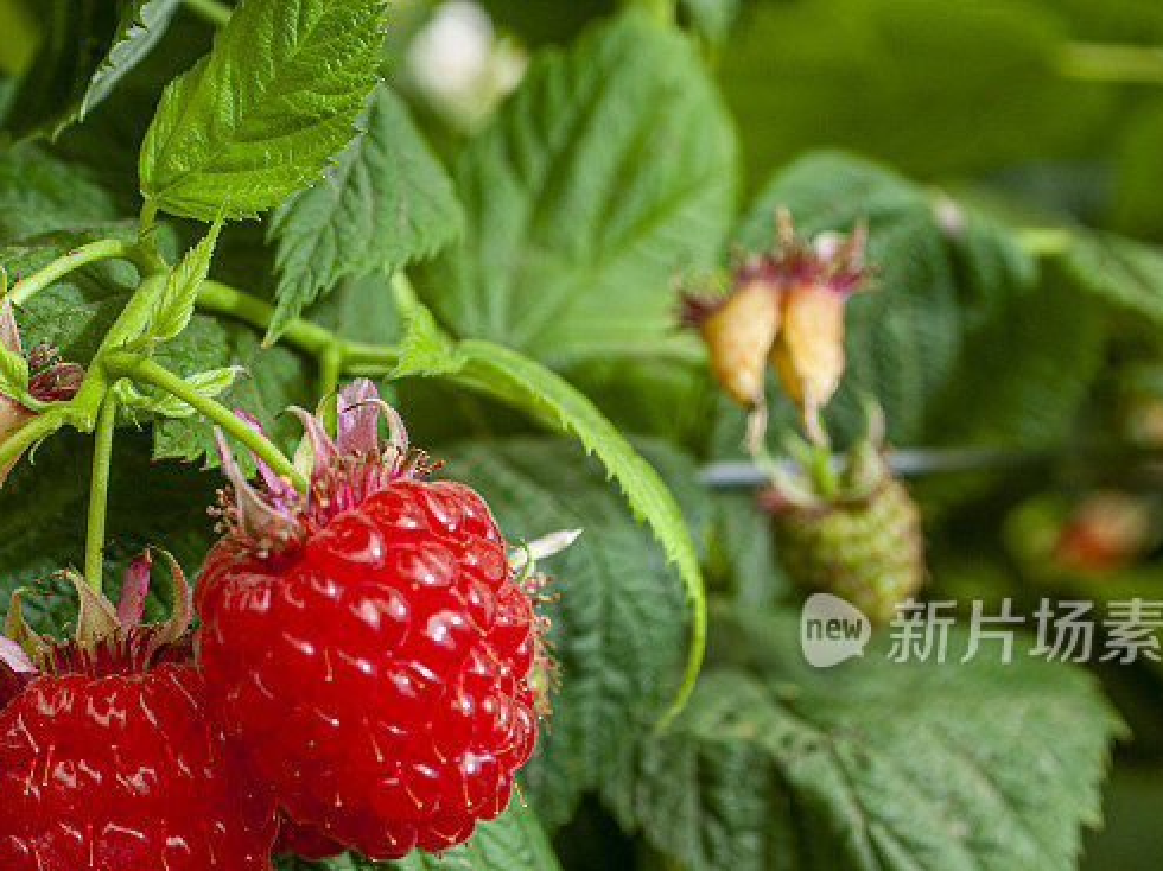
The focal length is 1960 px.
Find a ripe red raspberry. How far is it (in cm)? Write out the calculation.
Position in the image: (369, 644)
Endpoints: (340, 397), (411, 848)
Apparent size = sqrt((411 - 340)^2 + (848 - 397)^2) = 457 px
True size: about 2.8 cm
Depth = focal length * true size / apparent size = 1960 * 2.8 / 457 = 12.0 cm
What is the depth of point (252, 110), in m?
0.13
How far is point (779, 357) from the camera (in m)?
0.18
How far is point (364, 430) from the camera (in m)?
0.13
